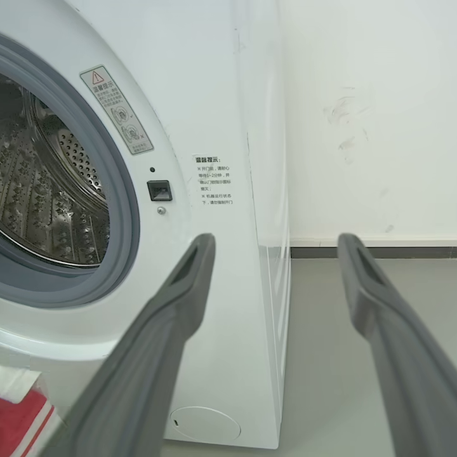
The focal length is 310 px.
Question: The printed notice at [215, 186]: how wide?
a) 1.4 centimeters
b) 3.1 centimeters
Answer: b

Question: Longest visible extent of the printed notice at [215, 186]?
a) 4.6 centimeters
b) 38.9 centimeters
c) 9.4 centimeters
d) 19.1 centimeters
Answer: a

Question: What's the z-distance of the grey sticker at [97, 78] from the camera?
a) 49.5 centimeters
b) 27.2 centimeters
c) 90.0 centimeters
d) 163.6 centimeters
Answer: b

